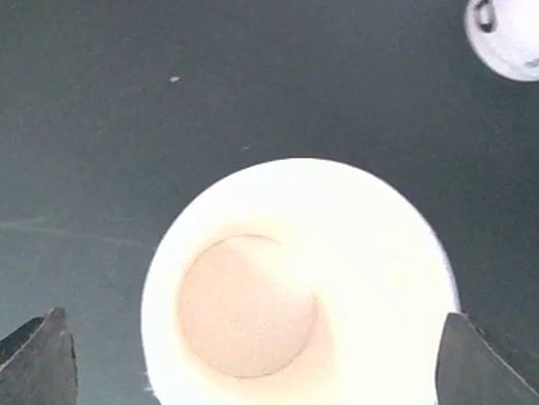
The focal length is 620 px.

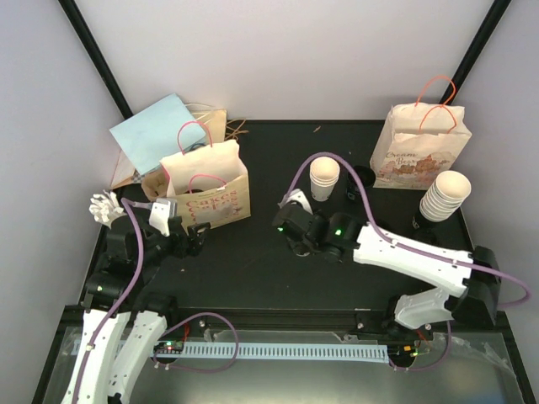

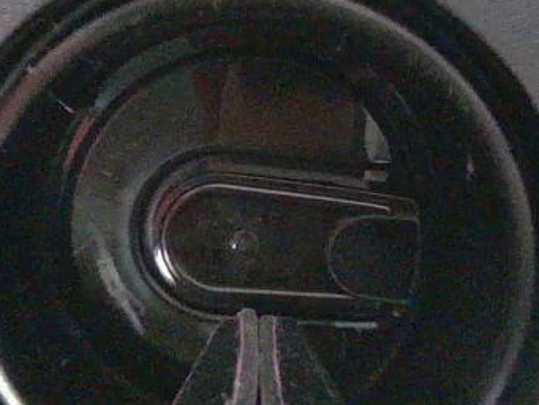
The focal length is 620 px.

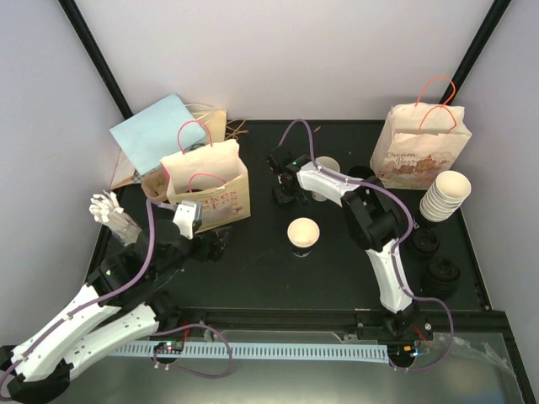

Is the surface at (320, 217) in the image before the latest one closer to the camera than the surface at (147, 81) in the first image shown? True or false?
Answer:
true
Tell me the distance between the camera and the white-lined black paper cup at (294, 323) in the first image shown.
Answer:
279 mm
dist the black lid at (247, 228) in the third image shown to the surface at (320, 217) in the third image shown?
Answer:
13 mm
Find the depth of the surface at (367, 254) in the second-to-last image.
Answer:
109 mm
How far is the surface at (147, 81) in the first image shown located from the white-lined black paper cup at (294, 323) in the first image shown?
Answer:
129 mm
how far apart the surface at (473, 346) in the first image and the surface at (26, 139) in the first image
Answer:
236 mm
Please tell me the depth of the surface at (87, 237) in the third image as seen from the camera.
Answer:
104 mm
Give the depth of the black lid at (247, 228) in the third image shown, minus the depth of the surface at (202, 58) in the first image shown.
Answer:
-186 mm
